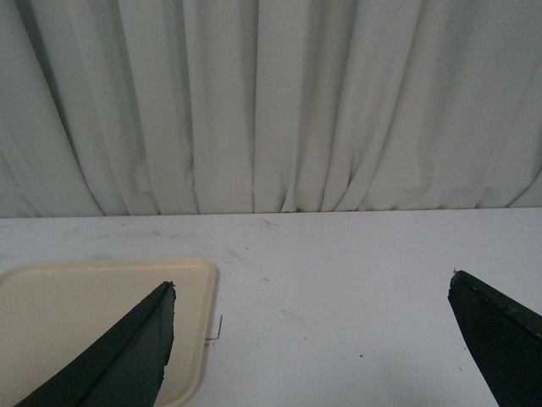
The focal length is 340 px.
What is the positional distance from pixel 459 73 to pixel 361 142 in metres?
0.17

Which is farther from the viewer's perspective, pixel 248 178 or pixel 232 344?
pixel 248 178

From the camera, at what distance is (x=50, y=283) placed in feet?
1.55

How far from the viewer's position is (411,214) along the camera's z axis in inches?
24.74

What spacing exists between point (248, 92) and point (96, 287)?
0.35 meters

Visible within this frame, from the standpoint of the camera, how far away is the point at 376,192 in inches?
23.72

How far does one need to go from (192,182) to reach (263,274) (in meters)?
0.20

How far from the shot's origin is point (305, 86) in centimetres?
47.1

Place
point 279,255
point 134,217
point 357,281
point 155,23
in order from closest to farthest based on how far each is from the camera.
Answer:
point 155,23 → point 357,281 → point 279,255 → point 134,217

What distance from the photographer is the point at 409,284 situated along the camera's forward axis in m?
0.47

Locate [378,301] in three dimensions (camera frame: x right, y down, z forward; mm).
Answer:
(141, 124, 444)

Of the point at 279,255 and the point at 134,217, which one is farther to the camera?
the point at 134,217

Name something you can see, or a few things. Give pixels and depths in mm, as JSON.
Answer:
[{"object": "plate", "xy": [84, 314], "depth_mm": 426}]

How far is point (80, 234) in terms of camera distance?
0.58m

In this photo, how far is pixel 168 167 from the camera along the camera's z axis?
21.49 inches

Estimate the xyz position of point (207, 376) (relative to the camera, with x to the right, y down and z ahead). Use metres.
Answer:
(-0.067, 0.178, 0.355)

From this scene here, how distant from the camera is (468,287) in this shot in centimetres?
9.1

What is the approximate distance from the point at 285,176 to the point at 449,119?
0.27 m
